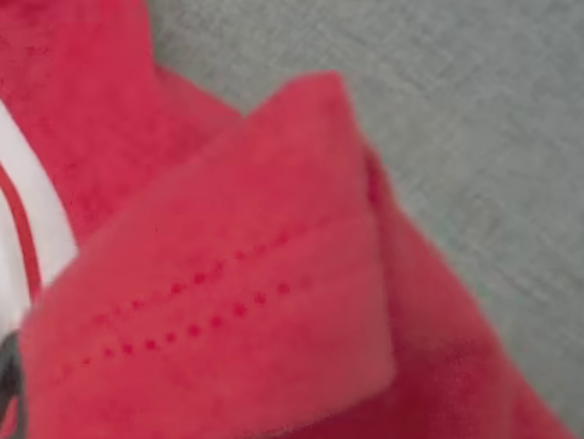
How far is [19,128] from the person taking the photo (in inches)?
7.13

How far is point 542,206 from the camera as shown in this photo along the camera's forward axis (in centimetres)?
19.4

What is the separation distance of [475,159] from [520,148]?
0.40 inches

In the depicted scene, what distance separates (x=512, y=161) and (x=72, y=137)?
0.348ft

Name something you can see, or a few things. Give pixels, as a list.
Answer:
- garment (228,273)

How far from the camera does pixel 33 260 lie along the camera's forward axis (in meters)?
0.174

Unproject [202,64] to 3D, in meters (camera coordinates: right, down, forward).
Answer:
(-0.024, -0.042, 0.204)

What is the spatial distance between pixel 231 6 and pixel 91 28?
40 mm

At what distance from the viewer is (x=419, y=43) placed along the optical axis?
208 mm

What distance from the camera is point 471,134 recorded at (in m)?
0.199

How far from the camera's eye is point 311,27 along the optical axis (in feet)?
0.684

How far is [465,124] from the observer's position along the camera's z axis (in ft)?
0.658

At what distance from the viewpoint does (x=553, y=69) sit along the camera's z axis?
0.207 metres

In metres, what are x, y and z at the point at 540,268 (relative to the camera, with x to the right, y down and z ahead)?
(0.054, 0.012, 0.189)
